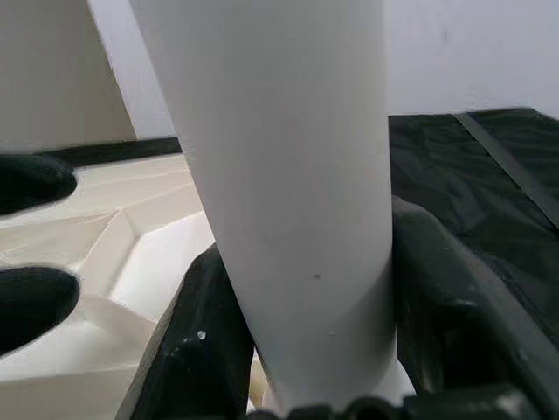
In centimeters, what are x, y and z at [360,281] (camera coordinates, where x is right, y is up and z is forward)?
(1.4, -1.3, 6.3)

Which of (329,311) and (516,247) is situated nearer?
(329,311)

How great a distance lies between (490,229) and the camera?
0.287 meters

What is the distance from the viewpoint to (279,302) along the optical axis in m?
0.063

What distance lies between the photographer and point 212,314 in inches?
2.41

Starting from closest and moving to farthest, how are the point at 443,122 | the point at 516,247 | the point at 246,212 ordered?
1. the point at 246,212
2. the point at 516,247
3. the point at 443,122

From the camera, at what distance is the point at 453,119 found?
53.4 cm

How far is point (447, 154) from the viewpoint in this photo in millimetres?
436

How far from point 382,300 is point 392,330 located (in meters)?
0.011

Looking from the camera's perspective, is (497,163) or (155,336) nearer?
(155,336)

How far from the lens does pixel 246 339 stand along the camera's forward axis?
7.3cm

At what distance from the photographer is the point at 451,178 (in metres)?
0.377

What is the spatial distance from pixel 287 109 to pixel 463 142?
48.3 centimetres

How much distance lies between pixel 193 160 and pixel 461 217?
0.299 metres

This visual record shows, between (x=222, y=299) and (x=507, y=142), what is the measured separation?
0.508 metres

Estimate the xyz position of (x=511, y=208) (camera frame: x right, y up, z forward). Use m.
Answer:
(0.209, -0.003, 0.319)

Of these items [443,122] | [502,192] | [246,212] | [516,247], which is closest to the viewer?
[246,212]

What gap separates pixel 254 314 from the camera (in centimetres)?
6.8

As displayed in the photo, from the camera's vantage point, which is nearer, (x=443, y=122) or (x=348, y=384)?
(x=348, y=384)

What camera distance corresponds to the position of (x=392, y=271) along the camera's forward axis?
6.9 centimetres

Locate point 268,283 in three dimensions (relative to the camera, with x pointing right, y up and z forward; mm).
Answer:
(-2, -14, 62)

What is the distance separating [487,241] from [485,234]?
0.010 m
